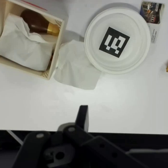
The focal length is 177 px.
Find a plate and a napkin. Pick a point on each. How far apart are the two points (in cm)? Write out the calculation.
Plate: pixel (137, 48), depth ≈ 42.6 cm
Napkin: pixel (77, 67), depth ≈ 42.8 cm
Gap in the image plane ≈ 15.0 cm
Depth gap = 42.8 − 42.6 = 0.2 cm
Straight-line distance = √(gap in the image plane² + depth gap²) = √(15.0² + 0.2²) = 15.0 cm
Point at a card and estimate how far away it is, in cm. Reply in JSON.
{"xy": [152, 14], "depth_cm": 39.4}
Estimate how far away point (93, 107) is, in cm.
50.8
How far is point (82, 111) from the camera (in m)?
0.142
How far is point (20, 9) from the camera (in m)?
0.366
